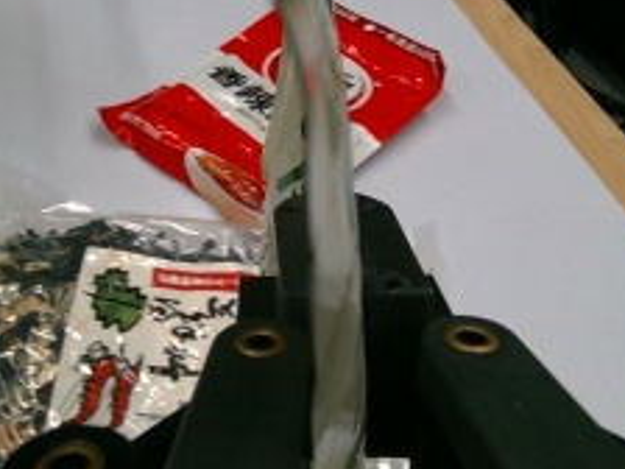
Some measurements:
> which is nearer, the surface at (548,308) or the surface at (495,353)
Use a full sentence.
Comparing how far the surface at (548,308) and the surface at (495,353) are from the camera, the nearer is the surface at (495,353).
> Does the surface at (366,395) or the surface at (578,48) sit farther from the camera? Use a full sentence.
Comparing how far the surface at (366,395) and the surface at (578,48) are from the camera, the farther is the surface at (578,48).
> depth from camera for the surface at (403,291)
Use millimeters. Use a full sentence.
The camera is separated from the surface at (403,291) by 80 millimeters.
